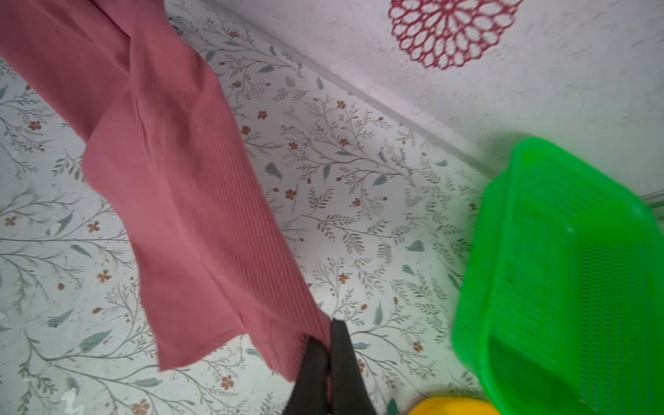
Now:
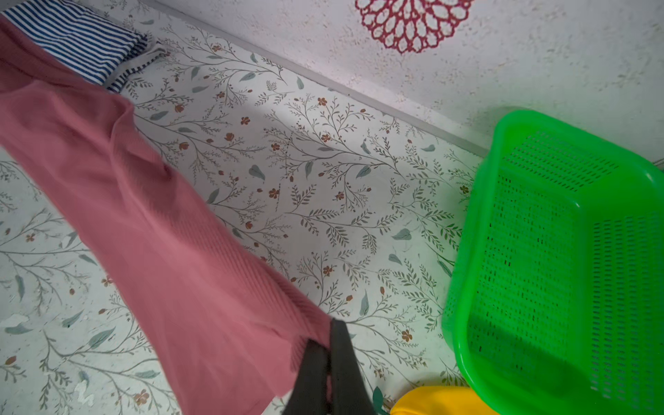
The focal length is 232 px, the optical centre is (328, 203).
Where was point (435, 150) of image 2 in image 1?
[447, 165]
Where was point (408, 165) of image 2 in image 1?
[422, 178]
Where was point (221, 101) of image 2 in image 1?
[237, 91]
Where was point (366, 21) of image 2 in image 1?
[396, 31]
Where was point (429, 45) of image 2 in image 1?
[454, 63]
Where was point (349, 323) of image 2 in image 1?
[363, 332]
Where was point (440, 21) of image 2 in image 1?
[470, 42]
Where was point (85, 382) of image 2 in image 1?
[74, 390]
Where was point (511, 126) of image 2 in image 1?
[525, 151]
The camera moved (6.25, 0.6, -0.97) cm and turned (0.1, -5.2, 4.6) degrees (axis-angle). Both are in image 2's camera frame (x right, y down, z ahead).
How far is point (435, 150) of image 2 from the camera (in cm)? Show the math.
Match in image 1: (447, 165)
Lens distortion: small
With the camera's turn undone = (447, 165) rotated by (-0.1, 5.2, -4.6) degrees = (471, 153)
Parallax in x = 471 - 435 = 36 px
Pixels from centre = 471 - 328 = 143 px
Depth = (focal length * move right - pixels from centre * move ahead) / parallax = (232 * 6.25 - 143 * (-0.97)) / 36 = (1450 - (-138.71)) / 36 = 1588.71 / 36 = 44.1 cm
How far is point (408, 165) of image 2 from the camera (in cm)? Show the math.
Match in image 1: (422, 178)
Lens distortion: small
With the camera's turn undone = (422, 178) rotated by (-0.1, 5.2, -4.6) degrees = (445, 169)
Parallax in x = 445 - 408 = 37 px
Pixels from centre = 445 - 328 = 117 px
Depth = (focal length * move right - pixels from centre * move ahead) / parallax = (232 * 6.25 - 117 * (-0.97)) / 37 = (1450 - (-113.49)) / 37 = 1563.49 / 37 = 42.3 cm
